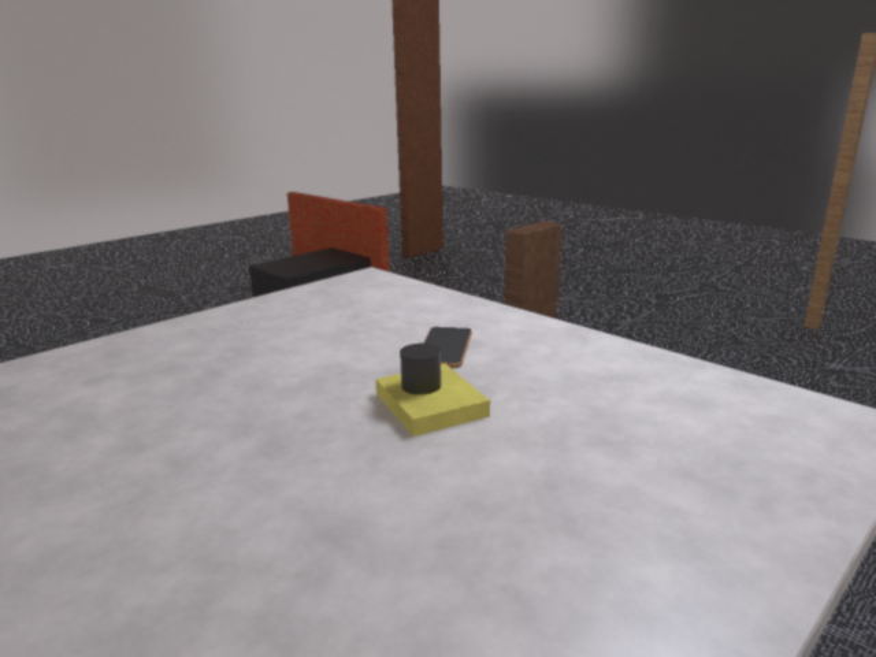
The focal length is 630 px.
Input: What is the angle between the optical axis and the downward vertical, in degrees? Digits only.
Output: 69
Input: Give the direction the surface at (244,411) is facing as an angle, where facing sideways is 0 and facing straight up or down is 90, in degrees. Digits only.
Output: 90
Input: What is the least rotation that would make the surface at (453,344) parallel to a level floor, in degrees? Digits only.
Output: 0
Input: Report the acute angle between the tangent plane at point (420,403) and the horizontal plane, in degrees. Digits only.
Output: 0
